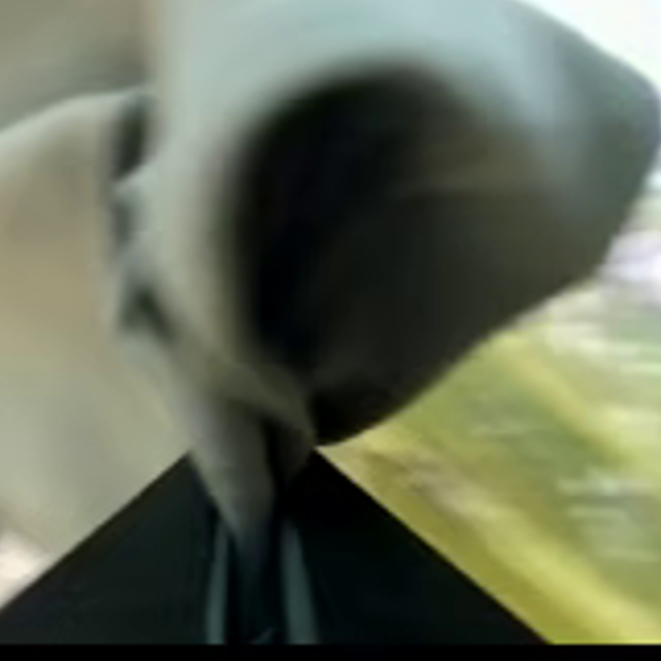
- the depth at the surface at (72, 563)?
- About 10.7 cm.
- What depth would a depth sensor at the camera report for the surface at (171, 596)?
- About 10.2 cm.
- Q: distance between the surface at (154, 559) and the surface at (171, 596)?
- About 1.0 cm.
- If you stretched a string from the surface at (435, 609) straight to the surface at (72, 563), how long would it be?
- About 4.1 cm.
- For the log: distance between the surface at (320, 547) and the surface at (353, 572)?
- About 0.7 cm.
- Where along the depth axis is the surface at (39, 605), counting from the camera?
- About 9.9 cm.
